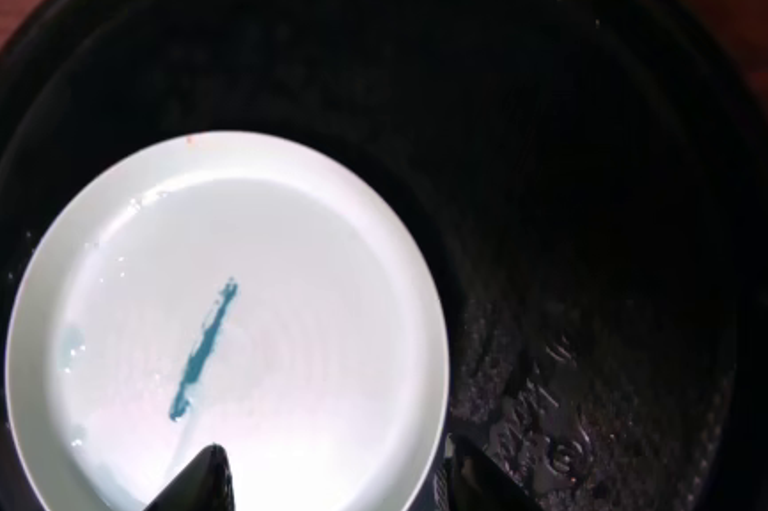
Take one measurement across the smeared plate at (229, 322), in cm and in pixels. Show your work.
Actual span ≈ 18.6 cm
Edge pixels: (15, 302), (441, 416)
Span in the image = √((441 − 15)² + (416 − 302)²) = 441 px
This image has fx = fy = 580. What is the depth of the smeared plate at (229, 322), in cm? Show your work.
Depth = focal length × actual span / span in the image = 580 × 18.6 / 441 = 24.5 cm
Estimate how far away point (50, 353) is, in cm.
25.5
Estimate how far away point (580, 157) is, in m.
0.216
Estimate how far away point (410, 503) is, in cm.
21.0
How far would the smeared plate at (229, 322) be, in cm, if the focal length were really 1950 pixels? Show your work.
Depth = focal length × actual span / span in the image = 1950 × 18.6 / 441 = 82.2 cm
